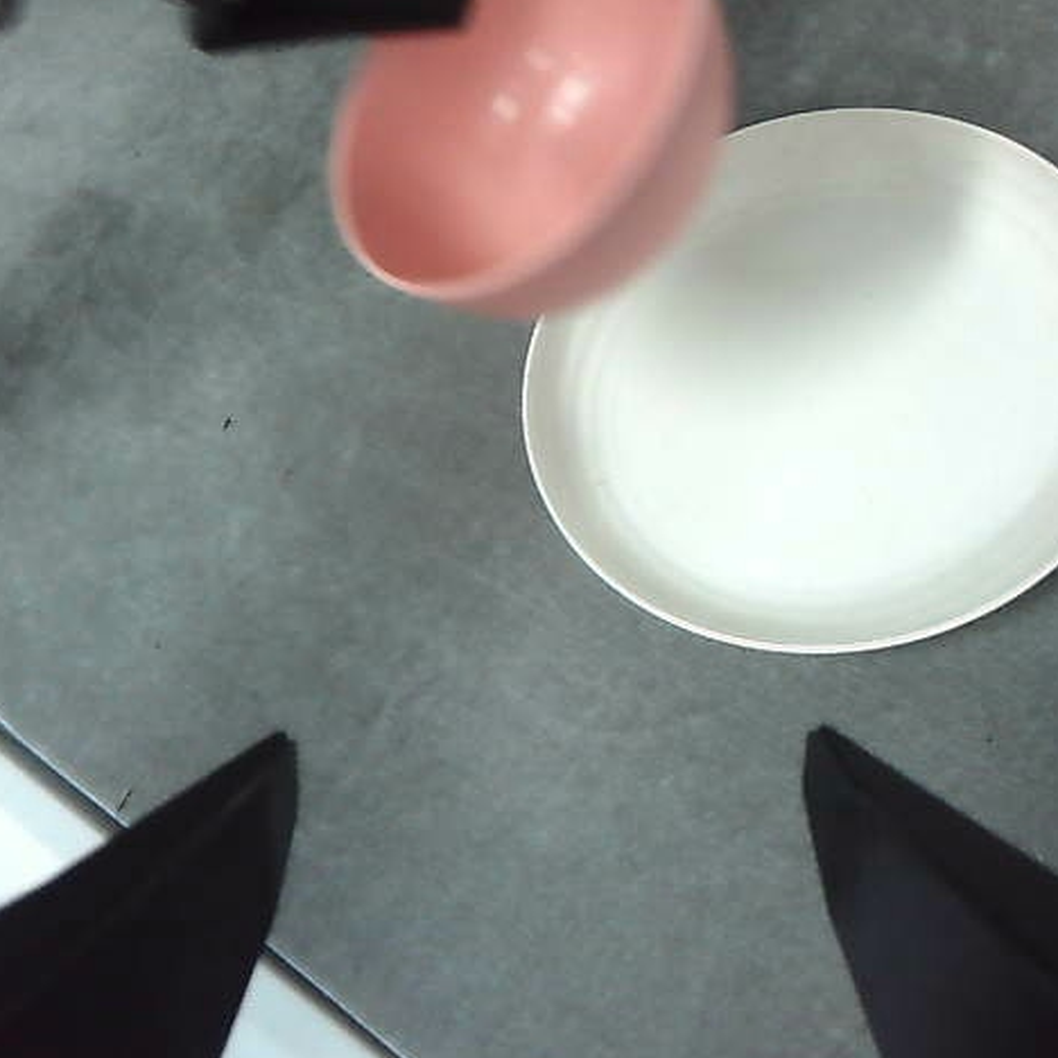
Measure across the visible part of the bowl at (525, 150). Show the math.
Physical span ≈ 12.0 cm
Opposite edges: (333, 148), (715, 148)
Span in pixels = 715 − 333 = 382 px
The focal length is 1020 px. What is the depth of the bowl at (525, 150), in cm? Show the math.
Distance from the camera = focal length × physical span ÷ span in pixels = 1020 × 12.0 ÷ 382 = 32.0 cm
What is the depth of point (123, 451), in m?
0.452
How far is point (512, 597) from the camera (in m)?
0.368
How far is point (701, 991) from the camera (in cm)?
30.2
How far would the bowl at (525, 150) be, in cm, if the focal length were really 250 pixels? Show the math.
Distance from the camera = focal length × physical span ÷ span in pixels = 250 × 12.0 ÷ 382 = 7.9 cm
